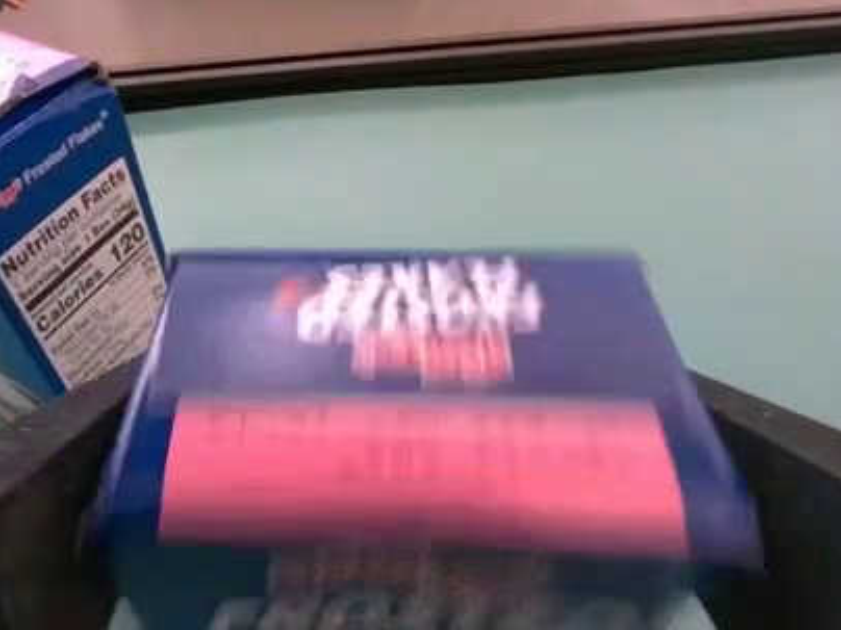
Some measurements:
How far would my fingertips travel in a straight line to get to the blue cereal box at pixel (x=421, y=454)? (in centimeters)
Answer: It's 4.1 centimeters.
